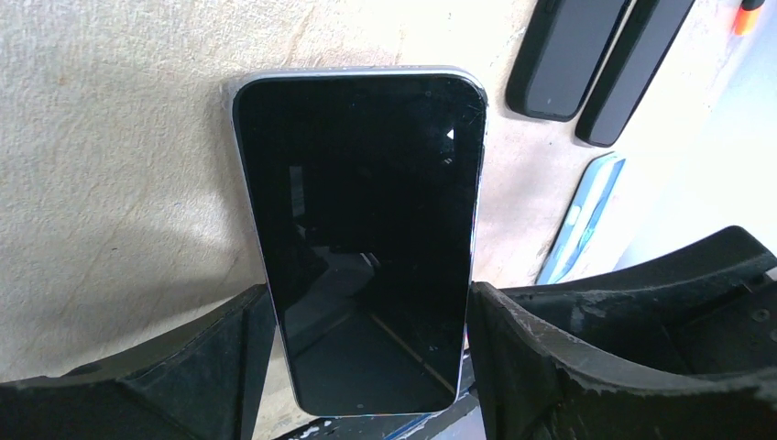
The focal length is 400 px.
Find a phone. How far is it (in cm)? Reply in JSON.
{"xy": [360, 137], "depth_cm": 11.4}
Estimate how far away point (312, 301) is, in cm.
14.1
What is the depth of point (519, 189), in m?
0.275
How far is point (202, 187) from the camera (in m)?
0.118
